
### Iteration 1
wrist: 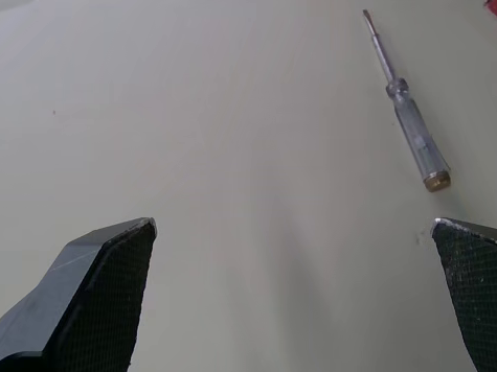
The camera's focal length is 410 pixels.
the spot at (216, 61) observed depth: 0.262 meters
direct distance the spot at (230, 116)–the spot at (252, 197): 0.054 meters

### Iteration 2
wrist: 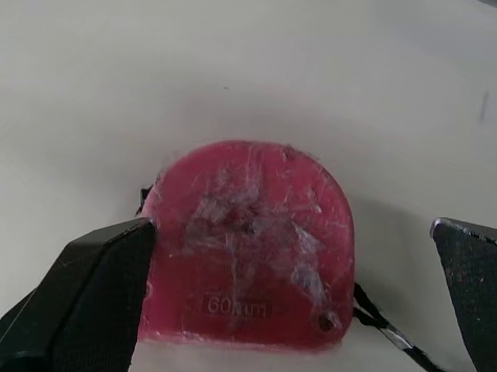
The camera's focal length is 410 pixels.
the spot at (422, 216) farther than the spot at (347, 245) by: 0.026 meters
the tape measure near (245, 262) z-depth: 0.097 meters
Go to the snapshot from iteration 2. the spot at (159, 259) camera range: 0.097 meters
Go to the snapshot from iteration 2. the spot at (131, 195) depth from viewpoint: 0.124 meters
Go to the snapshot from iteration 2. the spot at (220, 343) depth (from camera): 0.092 meters
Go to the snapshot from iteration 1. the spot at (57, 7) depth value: 0.311 meters
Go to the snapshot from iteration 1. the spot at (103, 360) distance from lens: 0.069 meters
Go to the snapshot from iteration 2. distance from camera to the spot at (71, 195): 0.122 meters
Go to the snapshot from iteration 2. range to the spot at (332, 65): 0.151 meters
